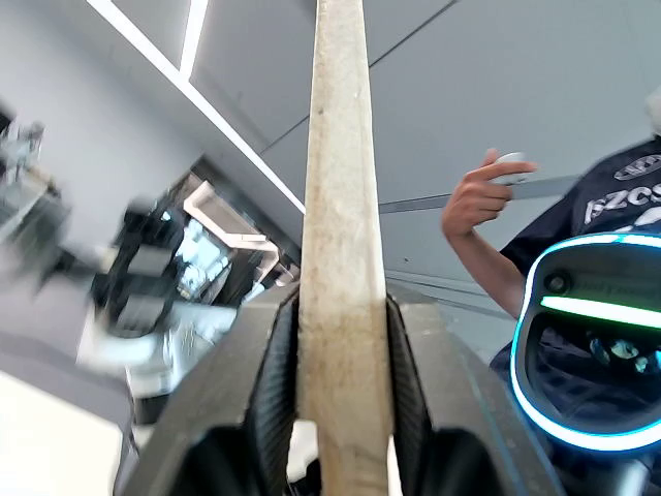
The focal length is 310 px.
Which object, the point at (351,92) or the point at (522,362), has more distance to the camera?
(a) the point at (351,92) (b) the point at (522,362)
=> (b) the point at (522,362)
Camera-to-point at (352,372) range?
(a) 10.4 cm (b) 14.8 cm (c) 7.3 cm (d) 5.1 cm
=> (c) 7.3 cm
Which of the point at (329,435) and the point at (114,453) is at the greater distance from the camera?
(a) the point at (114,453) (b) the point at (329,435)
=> (a) the point at (114,453)
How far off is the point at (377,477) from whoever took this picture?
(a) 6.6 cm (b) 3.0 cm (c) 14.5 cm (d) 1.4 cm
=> (a) 6.6 cm
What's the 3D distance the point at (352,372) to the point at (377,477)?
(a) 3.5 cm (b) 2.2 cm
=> (b) 2.2 cm
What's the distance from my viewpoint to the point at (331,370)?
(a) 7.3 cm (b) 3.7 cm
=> (a) 7.3 cm
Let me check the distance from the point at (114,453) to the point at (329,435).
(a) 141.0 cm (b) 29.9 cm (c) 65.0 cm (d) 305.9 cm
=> (c) 65.0 cm
